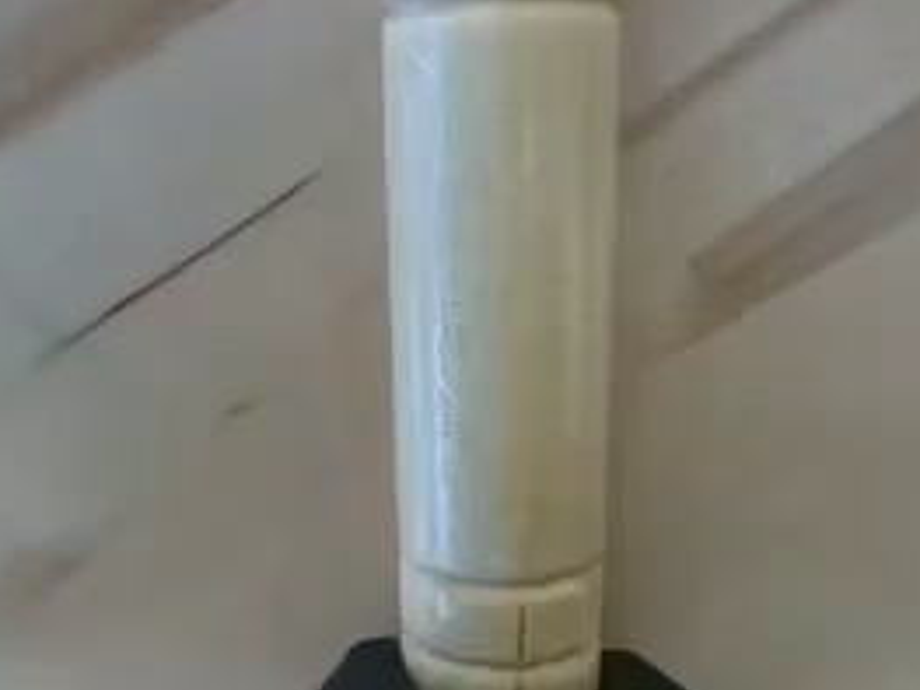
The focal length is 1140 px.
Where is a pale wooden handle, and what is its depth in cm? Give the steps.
Location: (501, 267)
Opposite edges: (393, 387), (606, 387)
Apparent size = 606 - 393 = 213 px
Actual size ~ 1.4 cm
Distance from the camera = focal length * actual size / apparent size = 1140 * 1.4 / 213 = 7.5 cm
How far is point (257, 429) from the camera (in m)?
0.078
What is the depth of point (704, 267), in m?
0.072
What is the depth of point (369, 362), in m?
0.076
